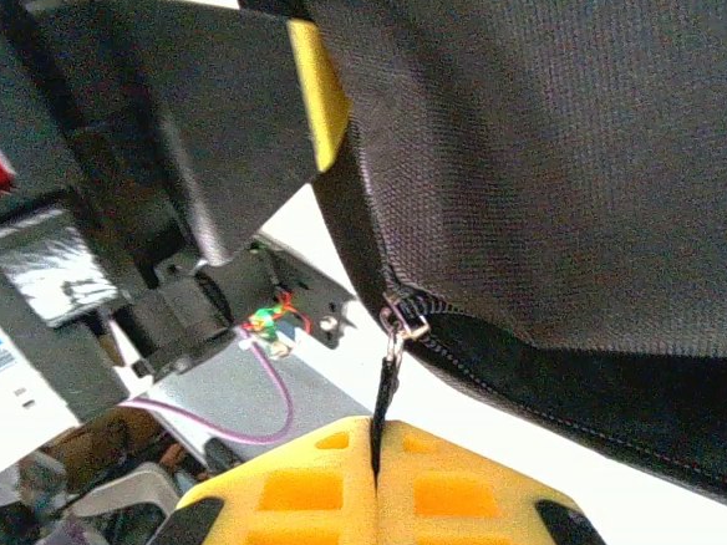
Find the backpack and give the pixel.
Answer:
(573, 133)

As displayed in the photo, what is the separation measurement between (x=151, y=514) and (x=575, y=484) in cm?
329.7

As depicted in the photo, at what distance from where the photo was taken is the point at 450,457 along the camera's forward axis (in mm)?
76

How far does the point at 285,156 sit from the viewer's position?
120mm

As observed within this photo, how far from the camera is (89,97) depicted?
0.092 meters

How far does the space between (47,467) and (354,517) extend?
2918 millimetres

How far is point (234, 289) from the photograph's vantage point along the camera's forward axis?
421mm

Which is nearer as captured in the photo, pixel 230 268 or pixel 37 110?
pixel 37 110

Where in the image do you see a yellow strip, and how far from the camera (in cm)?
[319,93], 11.9 cm

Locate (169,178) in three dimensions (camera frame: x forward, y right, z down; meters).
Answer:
(0.110, -0.044, -0.021)

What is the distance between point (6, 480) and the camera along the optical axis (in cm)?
216.2

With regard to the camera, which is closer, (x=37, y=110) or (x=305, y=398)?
(x=37, y=110)

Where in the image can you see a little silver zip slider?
[405, 321]

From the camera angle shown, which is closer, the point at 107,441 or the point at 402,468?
the point at 402,468

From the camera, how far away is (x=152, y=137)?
10.4cm

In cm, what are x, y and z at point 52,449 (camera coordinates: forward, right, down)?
(249.8, -158.6, 90.6)

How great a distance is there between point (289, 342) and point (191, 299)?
5.64 inches

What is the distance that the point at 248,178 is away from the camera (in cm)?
11.6

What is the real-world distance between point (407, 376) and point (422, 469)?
34.4 cm

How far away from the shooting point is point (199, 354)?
382 mm
